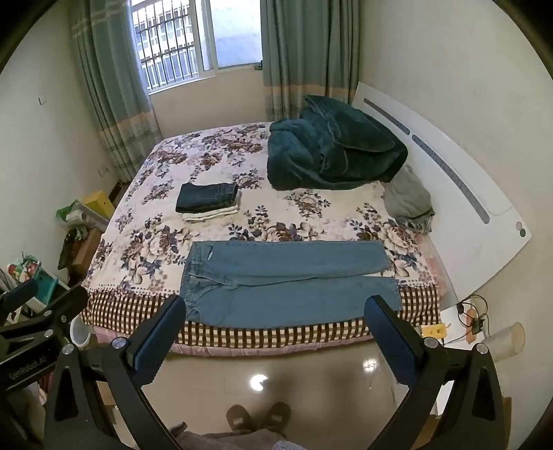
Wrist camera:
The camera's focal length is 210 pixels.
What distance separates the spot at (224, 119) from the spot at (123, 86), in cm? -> 122
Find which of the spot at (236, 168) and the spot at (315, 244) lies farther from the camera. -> spot at (236, 168)
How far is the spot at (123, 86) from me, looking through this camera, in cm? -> 139
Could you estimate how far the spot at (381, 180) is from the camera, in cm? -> 134
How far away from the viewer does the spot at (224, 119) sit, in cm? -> 201
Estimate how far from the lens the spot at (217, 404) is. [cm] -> 94
